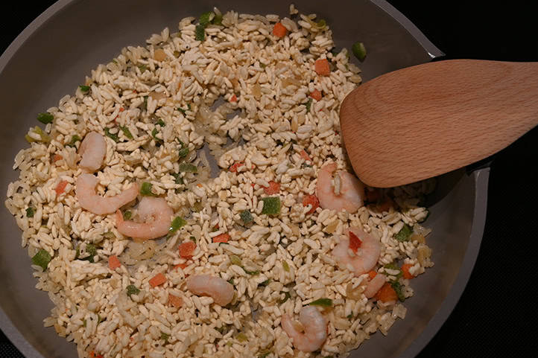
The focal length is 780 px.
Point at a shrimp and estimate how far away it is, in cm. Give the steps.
Location: (98, 200)
Endpoints: (74, 191), (135, 198)
Size in the image = sqrt((135 - 74)^2 + (198 - 191)^2) = 61 px
True size: about 3.3 cm
Distance from the camera = focal length * true size / size in the image = 780 * 3.3 / 61 = 42.2 cm
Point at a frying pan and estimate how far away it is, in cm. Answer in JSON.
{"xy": [92, 45], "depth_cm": 45.1}
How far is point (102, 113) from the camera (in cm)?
44.3
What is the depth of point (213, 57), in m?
0.449
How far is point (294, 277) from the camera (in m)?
0.419
